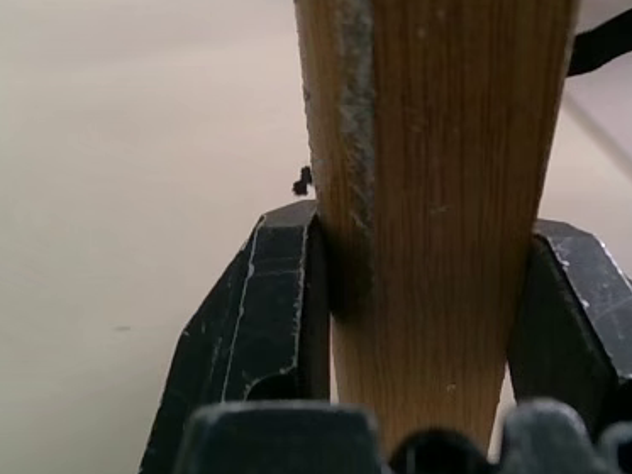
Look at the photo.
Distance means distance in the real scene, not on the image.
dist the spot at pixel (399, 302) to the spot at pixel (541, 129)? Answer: 0.030 m
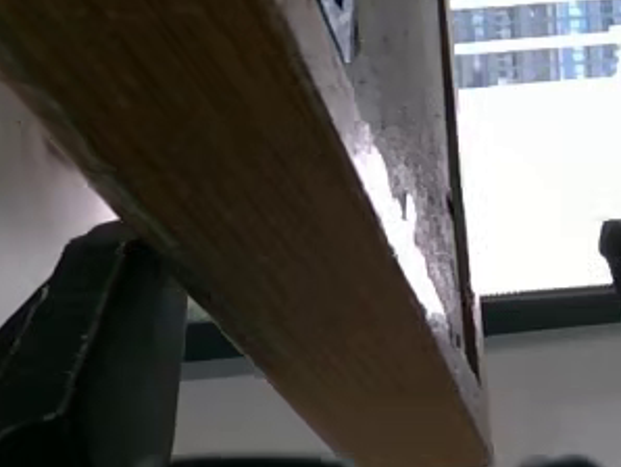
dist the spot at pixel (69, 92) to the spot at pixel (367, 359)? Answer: 0.050 m
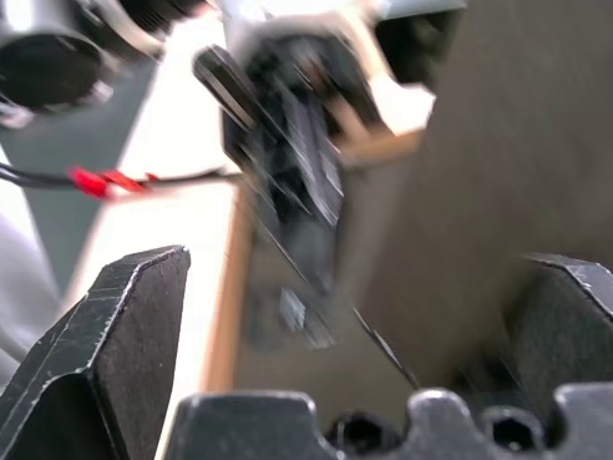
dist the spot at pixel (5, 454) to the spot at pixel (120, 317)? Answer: 0.020 m
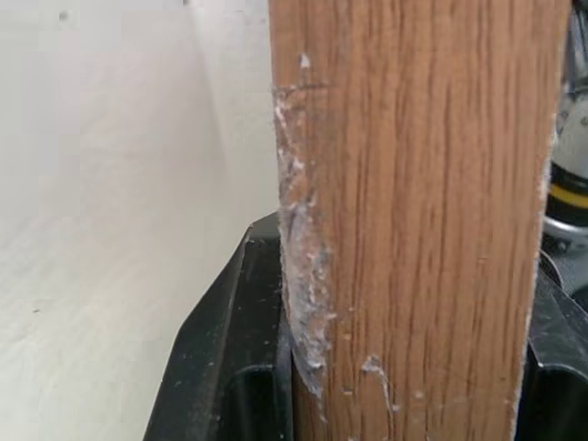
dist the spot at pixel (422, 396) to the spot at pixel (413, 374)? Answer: 0.003 m
